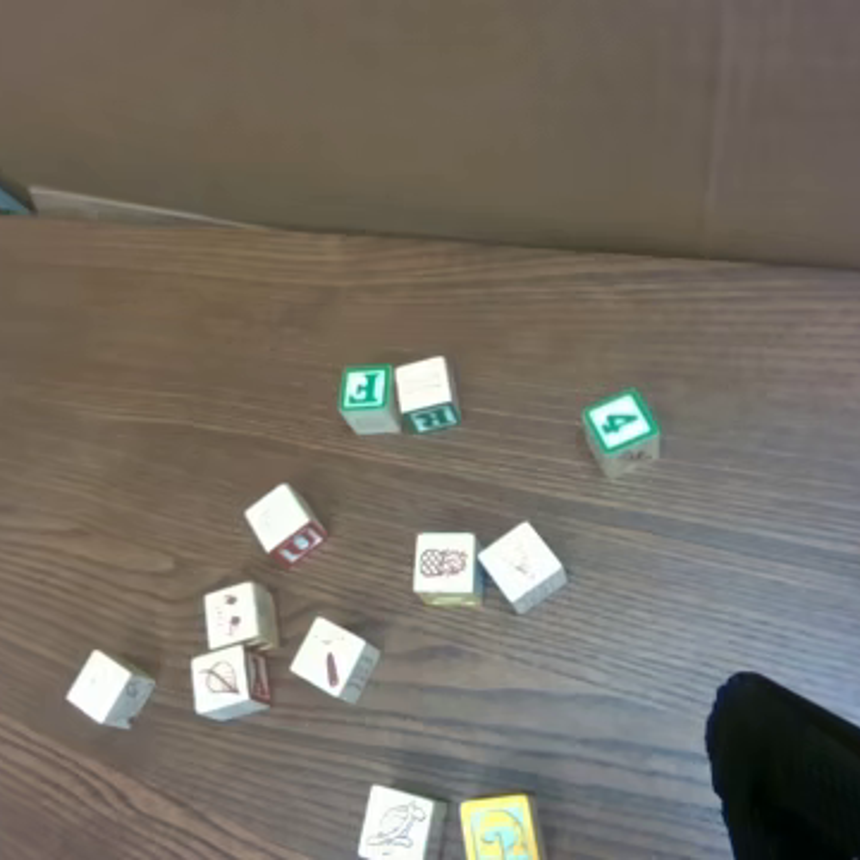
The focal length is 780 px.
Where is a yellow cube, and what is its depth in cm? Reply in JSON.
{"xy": [498, 822], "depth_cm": 32.9}
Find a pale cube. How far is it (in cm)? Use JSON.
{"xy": [333, 660], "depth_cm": 38.7}
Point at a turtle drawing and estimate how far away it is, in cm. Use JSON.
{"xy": [402, 815], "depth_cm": 34.3}
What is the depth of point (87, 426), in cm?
56.0
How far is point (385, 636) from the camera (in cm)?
41.3
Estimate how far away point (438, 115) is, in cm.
44.6
